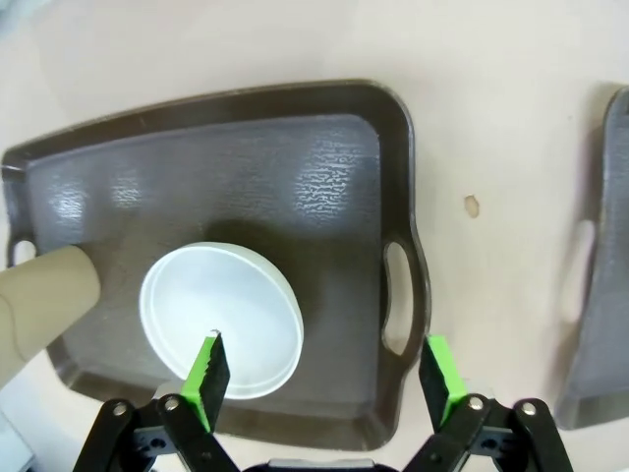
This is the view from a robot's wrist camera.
Guess how far the white bowl @ <221, 319> is from the lens. Round it. Say it as you would aloud.
=> Twenty-seven centimetres.
Guess how far the point at <58, 386> is from the lens. Round it. Say it as you would aloud.
=> Thirty-nine centimetres.
Guess how far the point at <500, 216> is from the lens. Round it. Say it as you would aloud.
=> Twenty-two centimetres.
Guess how far the point at <367, 283> is from the lens. Round it. Say it as you would aloud.
=> Twenty-five centimetres.
Guess how far the point at <48, 161> is from the lens. Round it. Say it as you would aloud.
=> Twenty-seven centimetres.
Guess how far the point at <394, 385> is from the lens. Round it. Say it as you would aloud.
=> Twenty-six centimetres.
Could you figure out which of the point at <191, 251> and the point at <314, 285> is farther away?
=> The point at <314, 285>.
Not the pixel distance, the real one: how far is the point at <394, 385> from the white bowl @ <221, 319>? Round it. Say it as you would aloud.
=> Fourteen centimetres.
